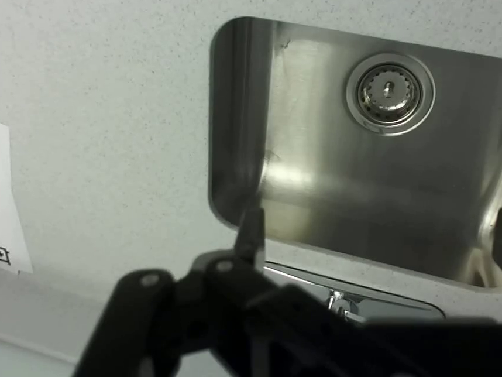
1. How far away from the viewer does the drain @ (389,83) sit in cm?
The drain @ (389,83) sits about 58 centimetres away.
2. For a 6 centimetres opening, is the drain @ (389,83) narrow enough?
No.
